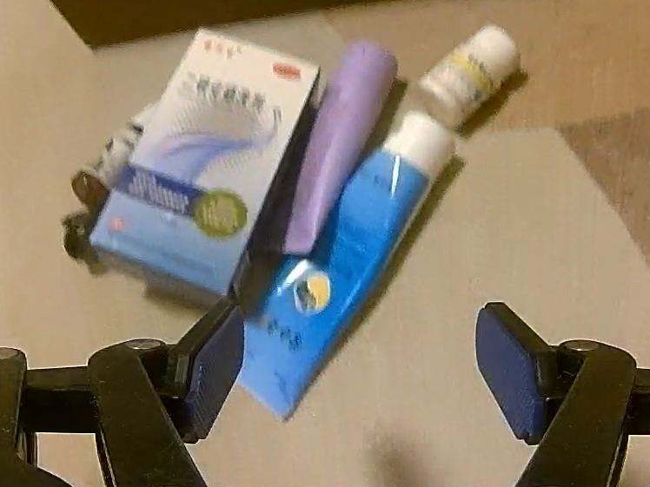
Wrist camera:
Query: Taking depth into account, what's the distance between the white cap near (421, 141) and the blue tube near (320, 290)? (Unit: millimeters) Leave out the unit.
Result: 76
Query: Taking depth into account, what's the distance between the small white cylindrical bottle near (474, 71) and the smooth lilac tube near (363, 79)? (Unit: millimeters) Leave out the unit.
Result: 53
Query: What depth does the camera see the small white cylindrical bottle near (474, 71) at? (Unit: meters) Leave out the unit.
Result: 0.291
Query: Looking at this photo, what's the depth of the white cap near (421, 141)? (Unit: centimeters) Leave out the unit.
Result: 27.8
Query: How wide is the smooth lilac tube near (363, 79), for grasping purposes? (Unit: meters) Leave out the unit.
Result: 0.024
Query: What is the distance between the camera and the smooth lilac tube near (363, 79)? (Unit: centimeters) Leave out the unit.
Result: 30.6
